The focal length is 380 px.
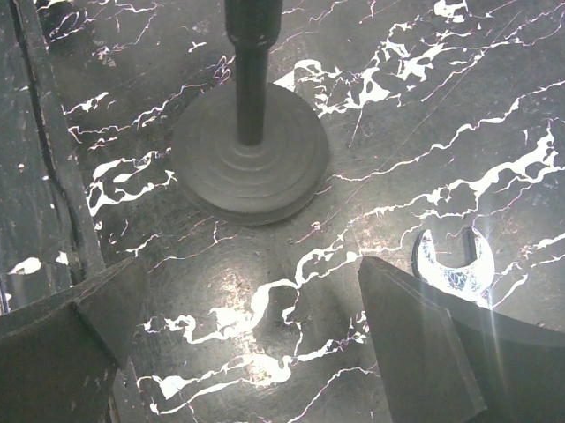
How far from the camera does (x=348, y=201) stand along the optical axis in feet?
0.900

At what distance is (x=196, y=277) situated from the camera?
0.278 meters

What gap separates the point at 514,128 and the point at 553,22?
0.084 meters

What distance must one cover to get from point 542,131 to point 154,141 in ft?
0.922

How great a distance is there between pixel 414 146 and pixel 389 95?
43 mm

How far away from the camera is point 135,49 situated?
32.7 cm

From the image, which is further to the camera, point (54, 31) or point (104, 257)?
point (54, 31)

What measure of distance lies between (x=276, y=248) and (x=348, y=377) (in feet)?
0.318

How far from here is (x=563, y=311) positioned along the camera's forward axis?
24.3 centimetres

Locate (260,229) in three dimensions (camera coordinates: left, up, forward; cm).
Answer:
(1.6, -1.3, 27.9)

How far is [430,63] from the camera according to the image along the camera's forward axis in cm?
28.7

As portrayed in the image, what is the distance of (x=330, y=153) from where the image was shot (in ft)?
0.929

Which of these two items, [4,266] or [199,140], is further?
[4,266]

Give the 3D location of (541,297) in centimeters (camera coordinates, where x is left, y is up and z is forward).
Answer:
(-16.0, -5.3, 24.6)

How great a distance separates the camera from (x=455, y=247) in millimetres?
258

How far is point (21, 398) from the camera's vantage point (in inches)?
2.91

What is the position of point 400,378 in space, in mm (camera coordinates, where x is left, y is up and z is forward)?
(-34, -49, 113)

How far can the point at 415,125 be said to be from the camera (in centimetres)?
27.9

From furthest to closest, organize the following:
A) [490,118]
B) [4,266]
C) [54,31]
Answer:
1. [54,31]
2. [4,266]
3. [490,118]

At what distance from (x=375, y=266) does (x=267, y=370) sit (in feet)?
0.515

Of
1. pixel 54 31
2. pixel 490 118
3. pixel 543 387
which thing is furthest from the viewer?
pixel 54 31

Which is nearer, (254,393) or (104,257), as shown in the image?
(254,393)

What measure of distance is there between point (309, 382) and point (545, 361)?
0.215 meters
